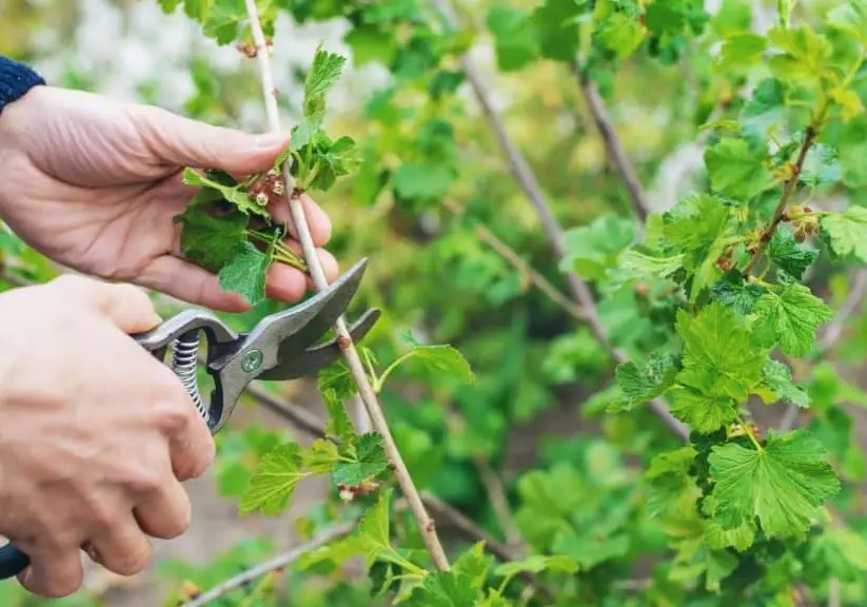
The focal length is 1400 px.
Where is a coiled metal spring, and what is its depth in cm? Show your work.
Position in the image: (189, 368)
Edge pixels: (181, 335), (205, 422)
Apparent size = sqrt((205 - 181)**2 + (422 - 335)**2) = 90 px
True size ~ 3.9 cm
Distance from the camera = focal length * true size / apparent size = 1400 * 3.9 / 90 = 60.7 cm
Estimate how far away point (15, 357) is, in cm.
54.0
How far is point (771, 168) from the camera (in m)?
0.55
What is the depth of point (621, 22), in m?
0.67
